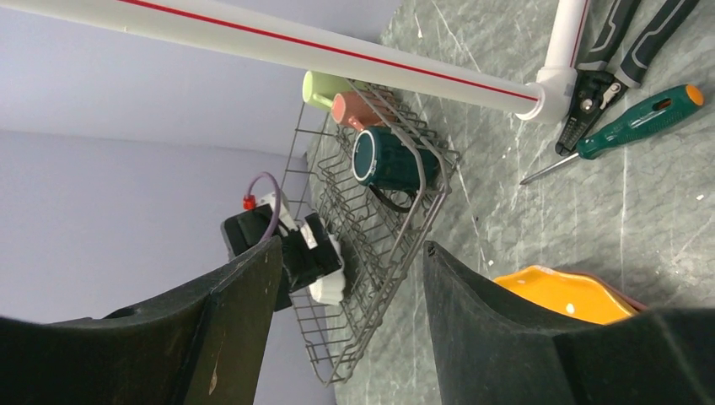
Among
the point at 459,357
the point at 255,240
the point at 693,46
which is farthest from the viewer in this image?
the point at 255,240

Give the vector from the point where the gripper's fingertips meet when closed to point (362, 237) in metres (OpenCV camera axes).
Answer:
(0.002, 0.050, 0.542)

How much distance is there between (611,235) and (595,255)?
22mm

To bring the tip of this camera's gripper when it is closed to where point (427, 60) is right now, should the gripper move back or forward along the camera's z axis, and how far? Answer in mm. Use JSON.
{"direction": "forward", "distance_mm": 111}

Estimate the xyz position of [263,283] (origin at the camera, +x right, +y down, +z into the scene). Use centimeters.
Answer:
(-3.4, 2.8, 12.3)

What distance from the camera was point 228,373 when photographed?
0.092 m

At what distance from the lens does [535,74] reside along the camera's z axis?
37.8 centimetres

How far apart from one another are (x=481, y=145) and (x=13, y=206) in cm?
86.5

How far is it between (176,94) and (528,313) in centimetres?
81.6

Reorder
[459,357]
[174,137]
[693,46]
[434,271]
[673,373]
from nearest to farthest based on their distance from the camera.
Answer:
[673,373] → [459,357] → [434,271] → [693,46] → [174,137]

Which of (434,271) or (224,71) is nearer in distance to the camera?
(434,271)

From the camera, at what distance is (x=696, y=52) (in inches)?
10.35

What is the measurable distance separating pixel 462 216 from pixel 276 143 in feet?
2.081

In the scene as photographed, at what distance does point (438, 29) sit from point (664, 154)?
0.344 m

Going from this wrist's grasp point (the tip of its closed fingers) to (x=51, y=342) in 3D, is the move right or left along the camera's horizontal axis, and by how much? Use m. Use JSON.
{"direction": "left", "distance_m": 0.032}

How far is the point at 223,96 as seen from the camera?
2.506ft

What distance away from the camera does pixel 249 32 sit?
0.651 ft

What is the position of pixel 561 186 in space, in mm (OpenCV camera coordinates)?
(190, -13, 349)

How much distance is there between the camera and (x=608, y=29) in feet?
1.005

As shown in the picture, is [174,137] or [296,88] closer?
[296,88]

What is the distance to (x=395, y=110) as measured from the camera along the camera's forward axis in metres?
0.523

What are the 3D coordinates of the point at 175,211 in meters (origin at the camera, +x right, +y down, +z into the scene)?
(-0.432, 0.024, 0.834)

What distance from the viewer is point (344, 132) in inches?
30.28

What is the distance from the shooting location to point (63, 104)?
0.710m

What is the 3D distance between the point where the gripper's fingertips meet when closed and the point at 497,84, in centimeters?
21.2

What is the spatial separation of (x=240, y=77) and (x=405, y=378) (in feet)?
2.037
